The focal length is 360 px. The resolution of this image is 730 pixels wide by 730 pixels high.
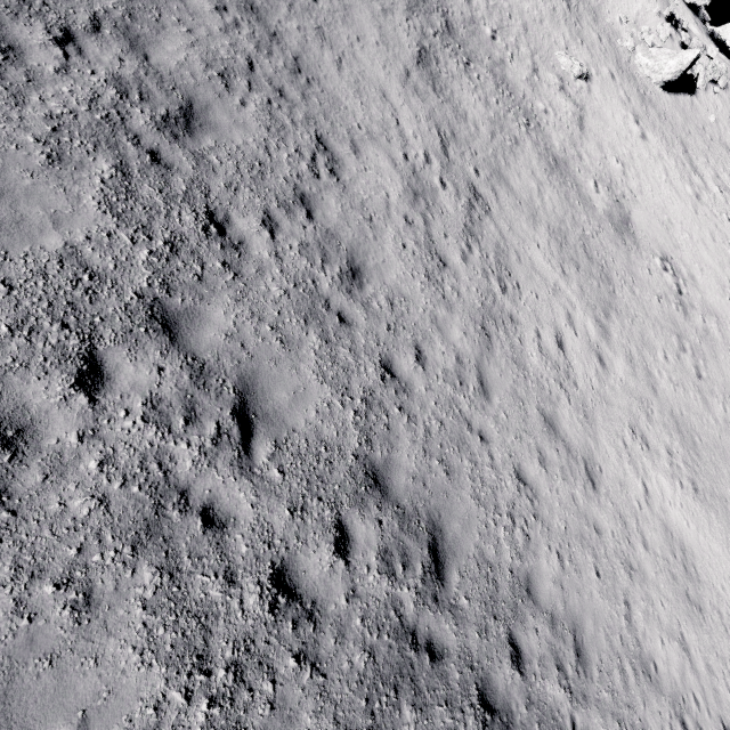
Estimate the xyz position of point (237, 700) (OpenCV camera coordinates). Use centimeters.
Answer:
(-146, 385, 418)

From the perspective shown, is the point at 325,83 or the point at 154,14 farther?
the point at 325,83

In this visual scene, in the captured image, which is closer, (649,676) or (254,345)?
(254,345)

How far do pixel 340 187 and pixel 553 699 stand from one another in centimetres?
1129

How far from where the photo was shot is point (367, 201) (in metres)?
9.02

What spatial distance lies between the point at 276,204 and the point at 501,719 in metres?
9.93

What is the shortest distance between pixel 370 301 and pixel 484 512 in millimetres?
4965

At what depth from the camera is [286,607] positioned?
15.8 feet

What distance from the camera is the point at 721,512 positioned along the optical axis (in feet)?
38.7

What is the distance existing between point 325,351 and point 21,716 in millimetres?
5362

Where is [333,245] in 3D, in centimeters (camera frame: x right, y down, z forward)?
(-67, -254, 779)

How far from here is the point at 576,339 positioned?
11859mm

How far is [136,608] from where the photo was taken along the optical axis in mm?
3984

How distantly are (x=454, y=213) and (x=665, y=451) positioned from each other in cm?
1019

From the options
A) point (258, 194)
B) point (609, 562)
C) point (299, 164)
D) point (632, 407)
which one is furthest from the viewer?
point (632, 407)

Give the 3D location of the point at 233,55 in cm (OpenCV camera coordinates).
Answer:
(-293, -689, 812)

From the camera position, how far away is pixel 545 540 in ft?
26.5

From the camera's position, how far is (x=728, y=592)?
1066cm

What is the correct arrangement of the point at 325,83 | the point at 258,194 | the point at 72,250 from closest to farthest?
the point at 72,250 → the point at 258,194 → the point at 325,83

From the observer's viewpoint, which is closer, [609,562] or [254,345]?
[254,345]

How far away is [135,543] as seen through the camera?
419 centimetres

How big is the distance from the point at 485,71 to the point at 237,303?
16687 mm

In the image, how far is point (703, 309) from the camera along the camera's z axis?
16078 mm
